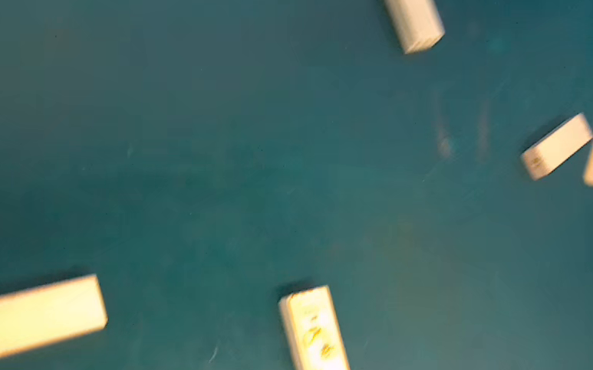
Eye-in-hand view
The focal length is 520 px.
<question>Find the depth of point [563, 332]. Roughly is fine. Reply in plain English.</question>
<answer>It's roughly 43 centimeters from the lens.</answer>
<question>Tell me the distance from the viewpoint to point [449, 368]. Roughly is fine. Reply in plain English.</question>
<answer>Maybe 37 centimeters.</answer>
<question>How far does point [412, 26] lie from the point of view of this shot? Roughly is fine. Reply in plain English.</question>
<answer>Depth: 42 centimeters.</answer>
<question>how far is it point [181, 225] to point [563, 332]
Roughly is fine. Reply in plain English.</question>
<answer>Looks like 33 centimeters.</answer>
